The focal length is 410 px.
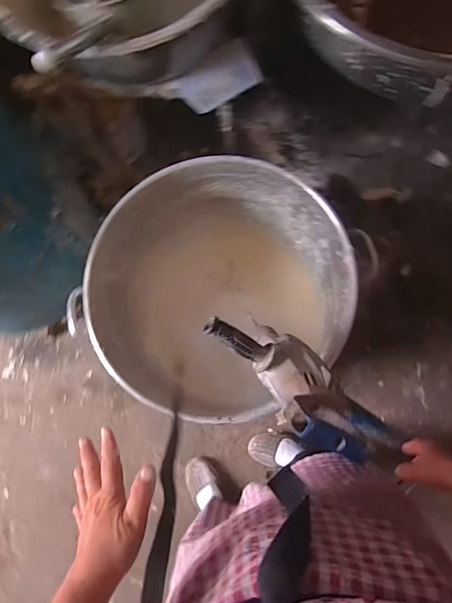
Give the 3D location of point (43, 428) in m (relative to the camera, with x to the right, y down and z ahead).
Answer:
(-0.571, 0.397, 1.274)

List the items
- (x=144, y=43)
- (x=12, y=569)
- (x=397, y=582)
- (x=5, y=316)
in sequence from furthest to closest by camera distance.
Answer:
(x=12, y=569) → (x=5, y=316) → (x=144, y=43) → (x=397, y=582)

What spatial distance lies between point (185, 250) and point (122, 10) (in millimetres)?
572

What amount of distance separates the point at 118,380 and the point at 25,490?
776 mm

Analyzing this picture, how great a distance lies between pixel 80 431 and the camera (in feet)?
4.123

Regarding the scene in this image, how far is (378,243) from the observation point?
134.2 cm

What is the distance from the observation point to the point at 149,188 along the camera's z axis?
85.7cm

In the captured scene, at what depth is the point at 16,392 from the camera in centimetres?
130.5

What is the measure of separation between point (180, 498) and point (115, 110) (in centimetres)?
113.0

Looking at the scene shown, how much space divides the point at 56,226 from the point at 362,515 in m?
0.897

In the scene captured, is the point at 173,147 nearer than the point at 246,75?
No

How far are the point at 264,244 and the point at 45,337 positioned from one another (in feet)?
2.483

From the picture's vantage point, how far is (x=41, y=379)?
4.272 feet

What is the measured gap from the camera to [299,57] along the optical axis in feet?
4.118

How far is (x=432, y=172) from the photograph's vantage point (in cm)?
138.8

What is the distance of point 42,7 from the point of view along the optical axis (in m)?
0.949

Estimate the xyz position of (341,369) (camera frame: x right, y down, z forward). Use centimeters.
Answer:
(34.7, 20.4, 122.1)

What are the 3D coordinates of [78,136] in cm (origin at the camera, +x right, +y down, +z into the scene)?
(-40.2, -44.8, 110.9)

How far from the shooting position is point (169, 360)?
44.58 inches

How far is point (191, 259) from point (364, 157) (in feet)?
2.305

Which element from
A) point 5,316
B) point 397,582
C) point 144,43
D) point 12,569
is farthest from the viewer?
point 12,569

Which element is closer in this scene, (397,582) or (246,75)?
(397,582)

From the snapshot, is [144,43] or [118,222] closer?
[144,43]
